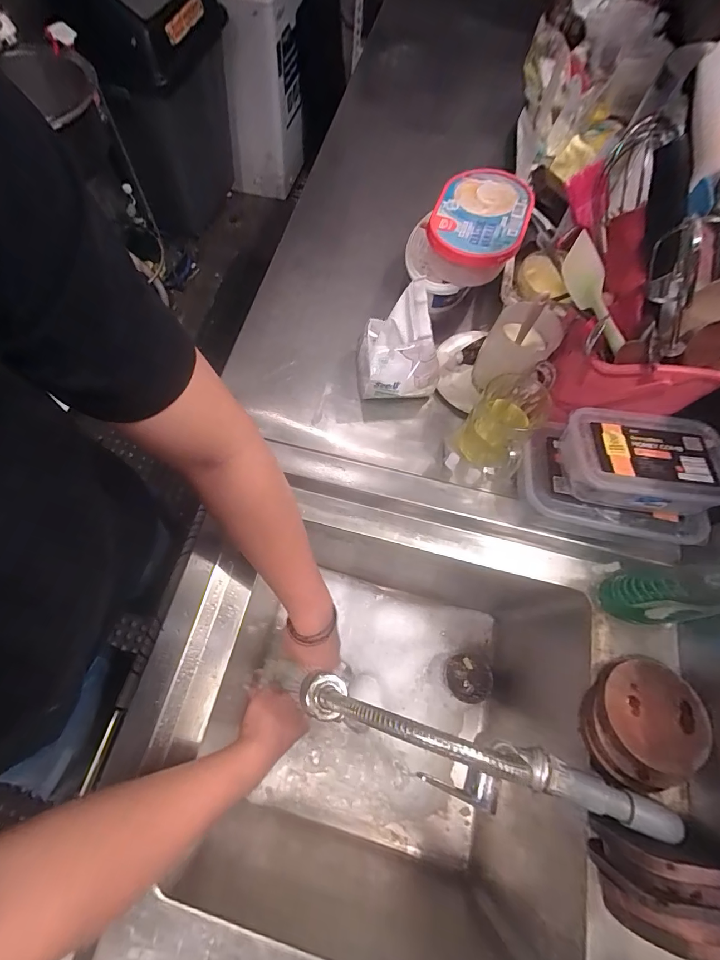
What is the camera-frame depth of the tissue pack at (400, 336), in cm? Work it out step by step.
Opposite edges: (412, 280), (411, 399)
True size across the line of sight ≈ 16.0 cm
Size in the image = √((412 - 411)² + (399 - 280)²) = 119 px
Focal length ≈ 410 px
Distance = focal length × true size / size in the image = 410 × 16.0 / 119 = 55.1 cm
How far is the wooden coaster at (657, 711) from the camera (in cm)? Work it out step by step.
Opposite edges: (609, 670), (704, 765)
True size across the line of sight ≈ 13.4 cm
Size in the image = √((704 - 609)² + (765 - 670)²) = 134 px
Distance = focal length × true size / size in the image = 410 × 13.4 / 134 = 41.0 cm
